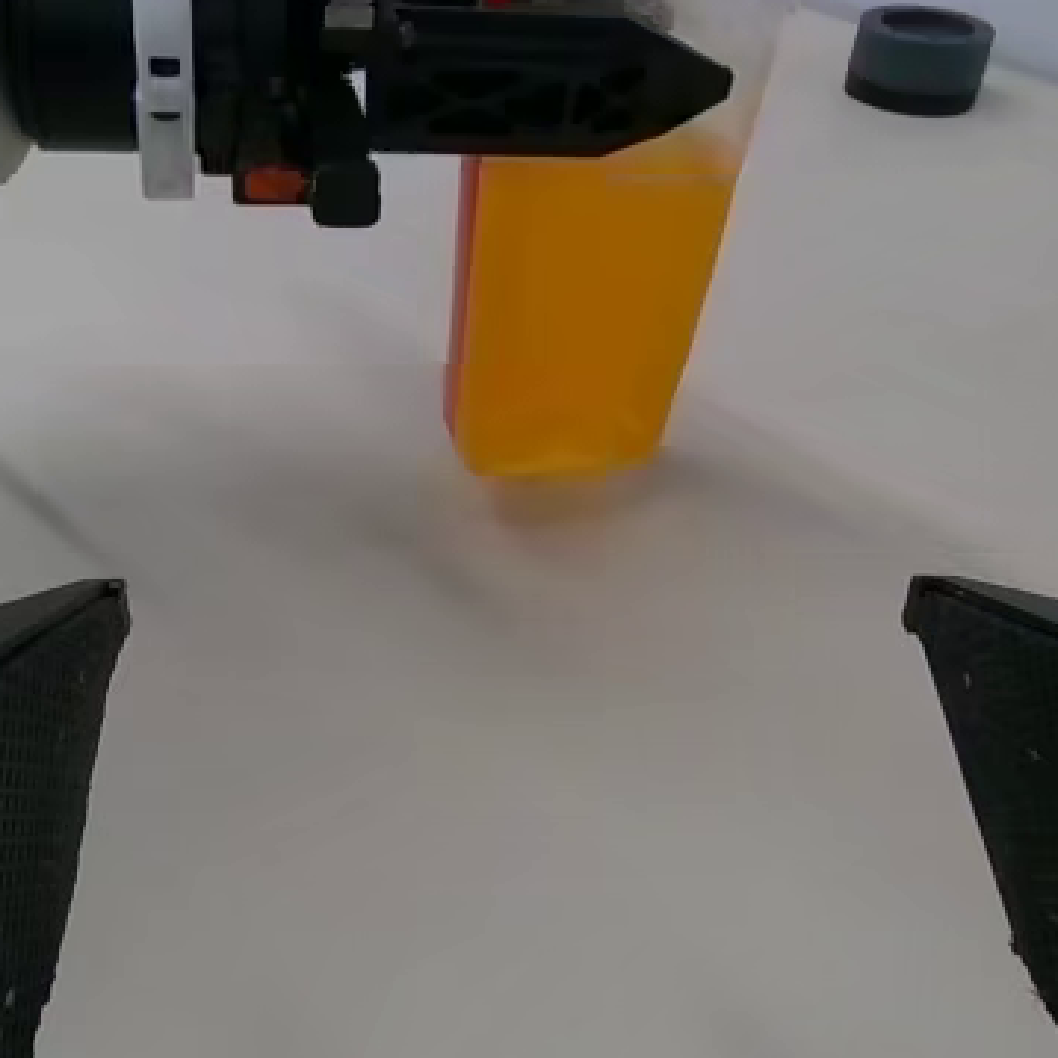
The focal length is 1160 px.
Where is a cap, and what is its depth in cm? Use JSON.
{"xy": [920, 63], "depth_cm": 54.2}
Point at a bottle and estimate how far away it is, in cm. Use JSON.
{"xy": [630, 226], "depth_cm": 26.3}
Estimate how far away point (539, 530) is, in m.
0.302
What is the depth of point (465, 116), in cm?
22.1
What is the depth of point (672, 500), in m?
0.314
